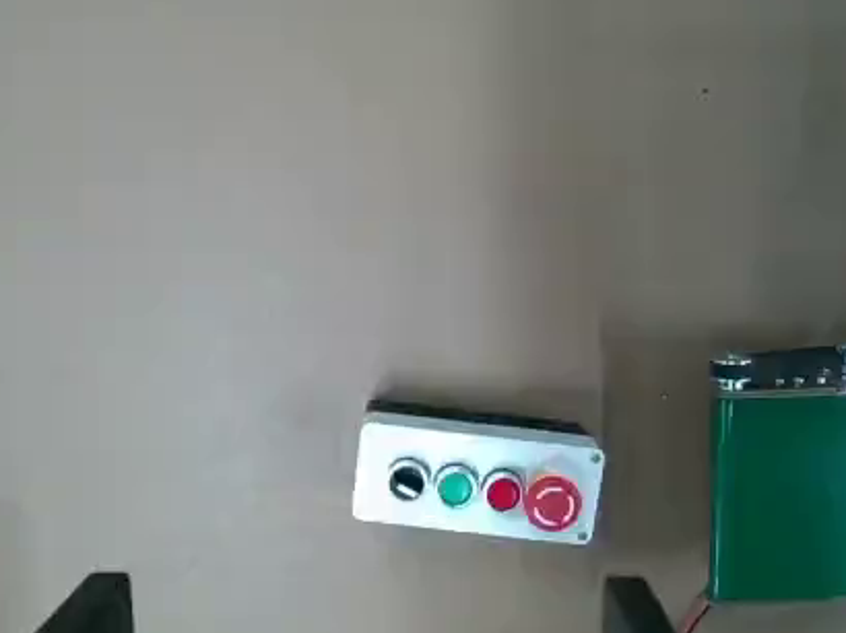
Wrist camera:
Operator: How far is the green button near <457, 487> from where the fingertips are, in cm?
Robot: Distance from the claw tips to the green button near <457, 487> is estimated at 39.8 cm.
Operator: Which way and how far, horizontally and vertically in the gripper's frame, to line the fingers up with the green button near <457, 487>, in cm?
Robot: Aligning the claw with the green button near <457, 487> in the gripper's own frame takes 3.0 cm right and 10.7 cm down.
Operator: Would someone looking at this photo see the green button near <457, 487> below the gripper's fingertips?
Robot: No.
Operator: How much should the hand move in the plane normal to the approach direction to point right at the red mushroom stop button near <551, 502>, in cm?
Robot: The alignment correction needed for the red mushroom stop button near <551, 502> in the gripper frame is 9.3 cm right and 11.4 cm down.
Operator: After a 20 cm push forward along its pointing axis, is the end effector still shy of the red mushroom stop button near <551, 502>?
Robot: Yes.
